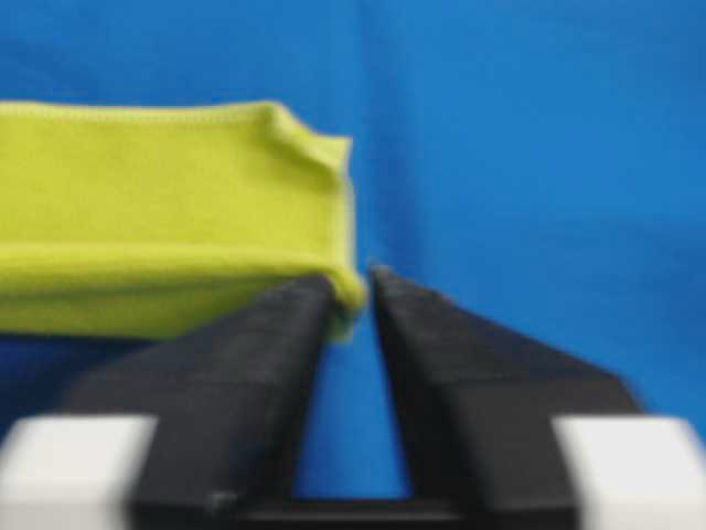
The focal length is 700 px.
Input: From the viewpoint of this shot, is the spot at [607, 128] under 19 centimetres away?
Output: no
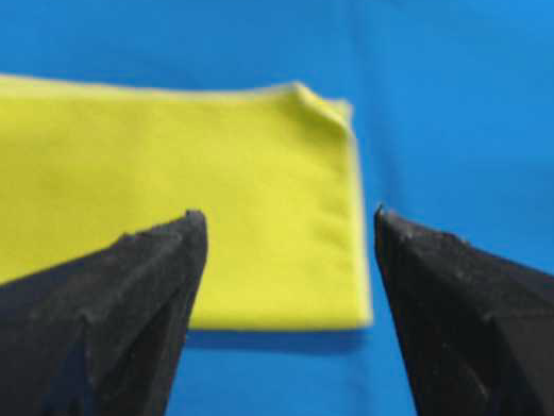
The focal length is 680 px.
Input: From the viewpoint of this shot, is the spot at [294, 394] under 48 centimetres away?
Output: yes
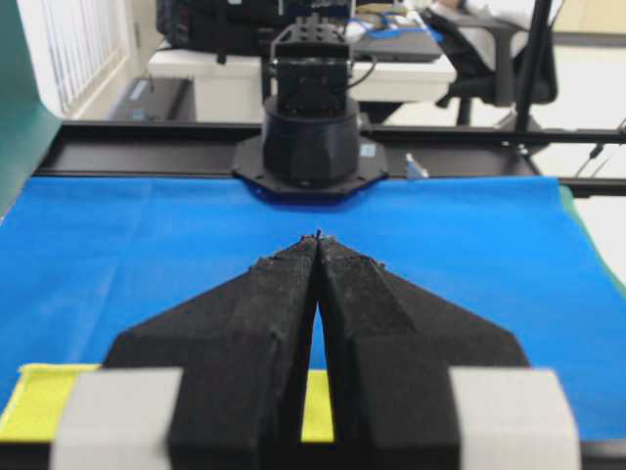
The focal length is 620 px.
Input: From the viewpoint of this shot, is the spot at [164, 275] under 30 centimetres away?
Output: no
